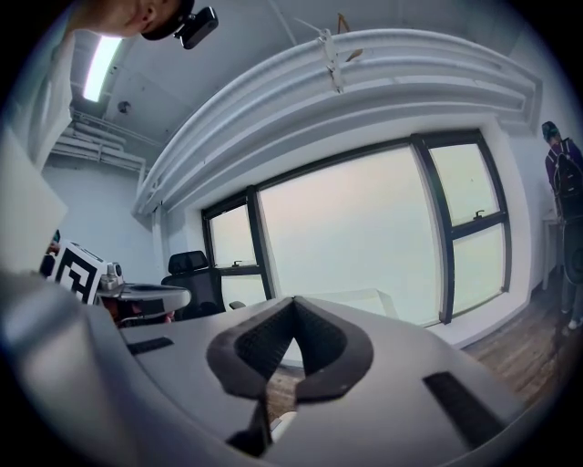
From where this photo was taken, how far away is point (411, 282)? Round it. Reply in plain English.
The camera sees point (411, 282) at a depth of 0.92 m.
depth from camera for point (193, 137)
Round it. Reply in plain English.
The estimated depth of point (193, 137) from the camera is 0.79 m.
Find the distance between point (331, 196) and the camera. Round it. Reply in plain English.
Point (331, 196) has a depth from the camera of 1.20 m.
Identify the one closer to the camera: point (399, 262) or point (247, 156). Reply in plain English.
Of the two, point (399, 262) and point (247, 156), the one nearest the camera is point (399, 262).
